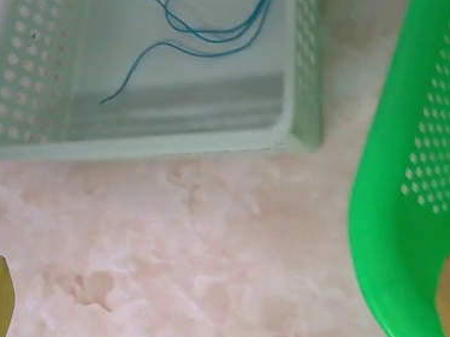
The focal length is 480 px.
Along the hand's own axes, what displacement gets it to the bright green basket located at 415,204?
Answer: 88 millimeters right, 65 millimeters down, 105 millimeters forward
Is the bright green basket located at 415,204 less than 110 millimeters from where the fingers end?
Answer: nope
